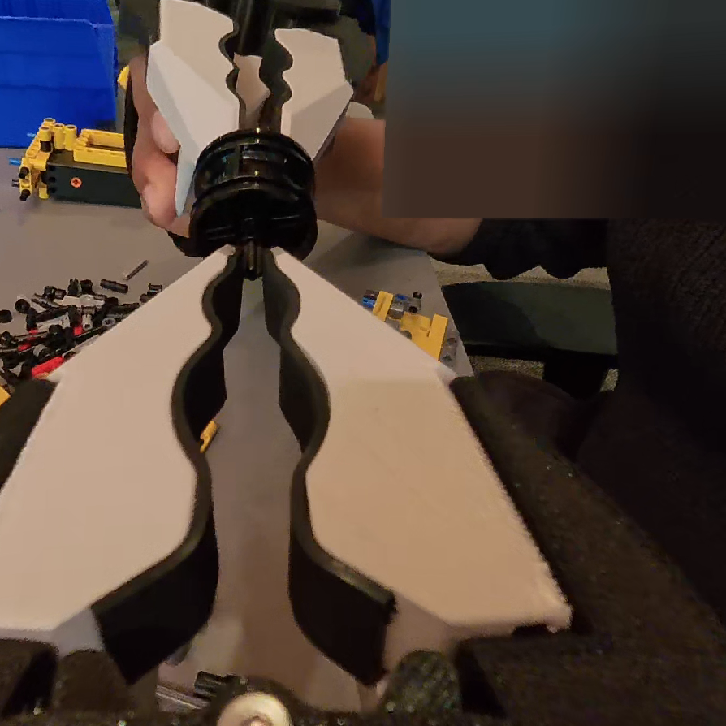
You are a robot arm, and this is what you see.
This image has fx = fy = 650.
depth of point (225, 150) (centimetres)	15
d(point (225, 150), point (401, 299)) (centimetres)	23
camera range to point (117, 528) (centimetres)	7
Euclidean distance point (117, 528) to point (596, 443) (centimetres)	33
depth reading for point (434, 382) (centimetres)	10
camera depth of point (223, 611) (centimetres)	23
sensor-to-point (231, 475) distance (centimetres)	28
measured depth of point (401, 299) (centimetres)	37
